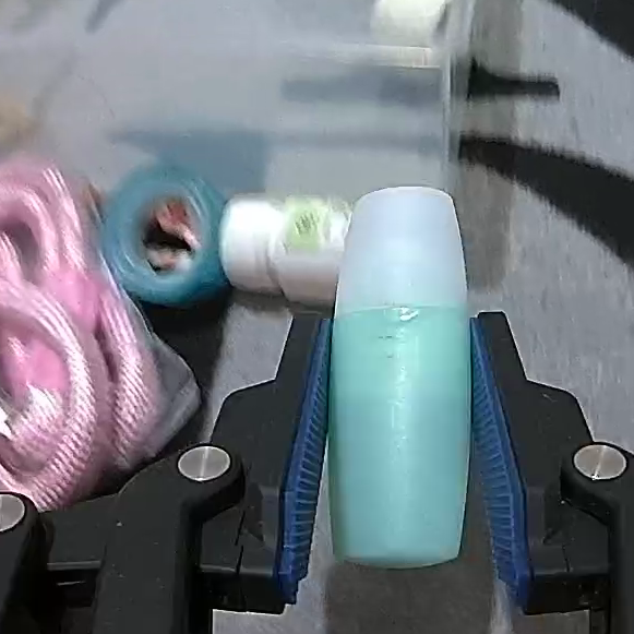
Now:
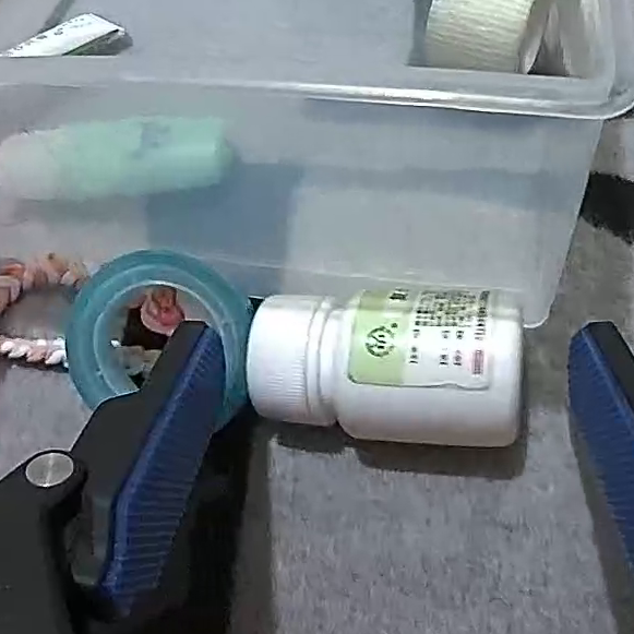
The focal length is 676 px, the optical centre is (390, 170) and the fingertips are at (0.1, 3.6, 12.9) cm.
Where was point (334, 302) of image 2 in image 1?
[278, 199]
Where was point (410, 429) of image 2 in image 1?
[323, 284]
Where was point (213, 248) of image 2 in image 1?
[204, 169]
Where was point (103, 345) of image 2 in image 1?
[129, 240]
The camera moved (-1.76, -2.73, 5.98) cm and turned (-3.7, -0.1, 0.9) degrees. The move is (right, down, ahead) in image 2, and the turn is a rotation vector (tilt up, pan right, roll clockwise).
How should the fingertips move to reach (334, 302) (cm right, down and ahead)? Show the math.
Match in image 1: (278, 199)
Lens distortion: small
Without the rotation = (278, 199) rotated by (3.7, 0.1, -0.9) degrees = (279, 157)
Disparity in y = 157 - 302 = -145 px
Pixels from centre = 157 - 170 = -13 px
Depth = (focal length × move down - pixels from centre × move ahead) / disparity = (676 × (-2.73) - (-13) × 5.98) / (-145) = (-1845.48 - (-77.74)) / (-145) = -1767.74 / (-145) = 12.2 cm
Right of the camera = (x - centre x) × depth / focal length = (334 - 390) × 12.2 / 676 = -1.0 cm
Down from the camera = (y - centre y) × depth / focal length = (302 - 170) × 12.2 / 676 = 2.4 cm
From the fingertips = (right, down, depth) - fingertips = (-1.0, 2.4, 12.2) - (0.1, 3.6, 12.9) = (-1.1, -1.2, -0.7) cm
Between the fingers? maybe
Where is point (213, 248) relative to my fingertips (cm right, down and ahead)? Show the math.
Match in image 1: (204, 169)
Lens distortion: small
Without the rotation = (204, 169) rotated by (3.7, 0.1, -0.9) degrees = (205, 128)
Disparity in y = 128 - 248 = -120 px
Pixels from centre = 128 - 170 = -42 px
Depth = (focal length × move down - pixels from centre × move ahead) / disparity = (676 × (-2.73) - (-42) × 5.98) / (-120) = (-1845.48 - (-251.16)) / (-120) = -1594.32 / (-120) = 13.3 cm
Right of the camera = (x - centre x) × depth / focal length = (213 - 390) × 13.3 / 676 = -3.5 cm
Down from the camera = (y - centre y) × depth / focal length = (248 - 170) × 13.3 / 676 = 1.5 cm
From the fingertips = (right, down, depth) - fingertips = (-3.5, 1.5, 13.3) - (0.1, 3.6, 12.9) = (-3.6, -2.1, 0.4) cm
Between the fingers? no
